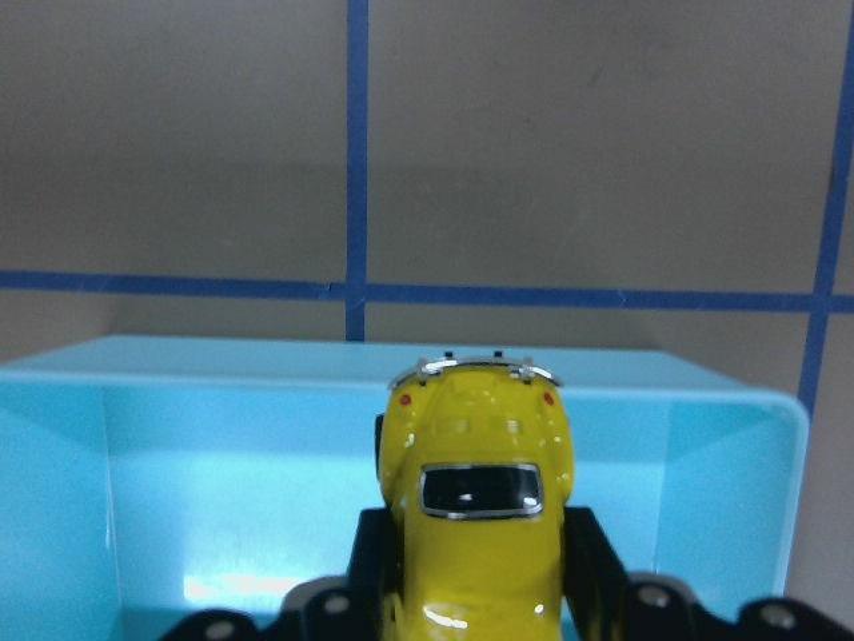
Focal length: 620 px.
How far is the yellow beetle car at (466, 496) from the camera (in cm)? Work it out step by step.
Physical size ≈ 4.4 cm
Opposite edges: (383, 496), (567, 496)
Size in pixels = 567 - 383 = 184 px
Distance from the camera = focal length * physical size / size in pixels = 620 * 4.4 / 184 = 14.8 cm
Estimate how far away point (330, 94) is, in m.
0.300
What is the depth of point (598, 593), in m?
0.119
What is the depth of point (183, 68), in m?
0.299
